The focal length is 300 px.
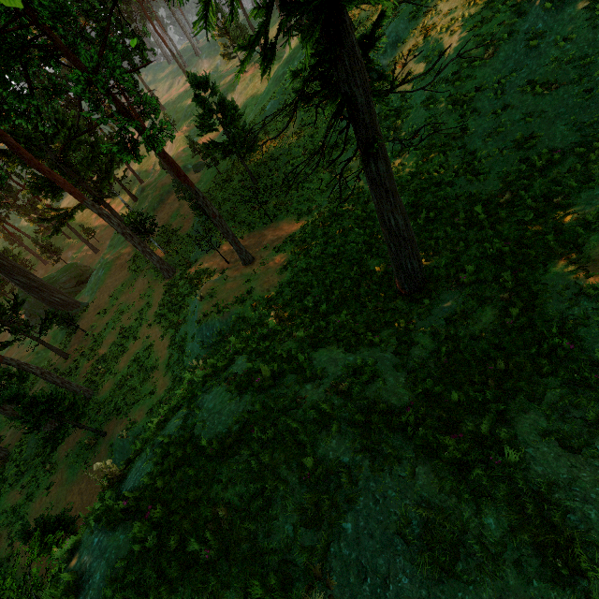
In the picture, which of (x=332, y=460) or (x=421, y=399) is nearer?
(x=332, y=460)

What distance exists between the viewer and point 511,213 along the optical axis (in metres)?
9.86

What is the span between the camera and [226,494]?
17.7ft

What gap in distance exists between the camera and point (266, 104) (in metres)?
32.0

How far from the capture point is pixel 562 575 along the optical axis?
10.5 feet

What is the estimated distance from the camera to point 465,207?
11297 mm

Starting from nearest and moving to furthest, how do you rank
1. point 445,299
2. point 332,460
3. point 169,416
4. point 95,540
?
point 332,460, point 95,540, point 169,416, point 445,299

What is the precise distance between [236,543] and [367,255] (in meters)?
11.1

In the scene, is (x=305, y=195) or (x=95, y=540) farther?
(x=305, y=195)

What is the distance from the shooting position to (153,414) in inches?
699

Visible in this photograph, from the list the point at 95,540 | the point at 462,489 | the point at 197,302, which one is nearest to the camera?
the point at 462,489

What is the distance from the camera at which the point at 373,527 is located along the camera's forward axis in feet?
13.6

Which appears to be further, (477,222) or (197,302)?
(197,302)

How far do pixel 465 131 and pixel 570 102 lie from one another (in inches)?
138

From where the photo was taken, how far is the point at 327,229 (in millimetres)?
16172

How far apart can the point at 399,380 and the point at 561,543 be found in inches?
134

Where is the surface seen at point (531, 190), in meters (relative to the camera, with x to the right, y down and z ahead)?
(7.58, -3.57, 9.80)

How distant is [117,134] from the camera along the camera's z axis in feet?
42.1

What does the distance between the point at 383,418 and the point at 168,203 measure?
4088cm

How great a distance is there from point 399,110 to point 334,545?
19.0 metres

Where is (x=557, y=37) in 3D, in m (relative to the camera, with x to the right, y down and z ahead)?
(9.08, -9.21, 10.55)

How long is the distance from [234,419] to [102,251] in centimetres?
5067

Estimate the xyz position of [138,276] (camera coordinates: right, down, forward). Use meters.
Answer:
(-16.90, -2.40, 31.34)
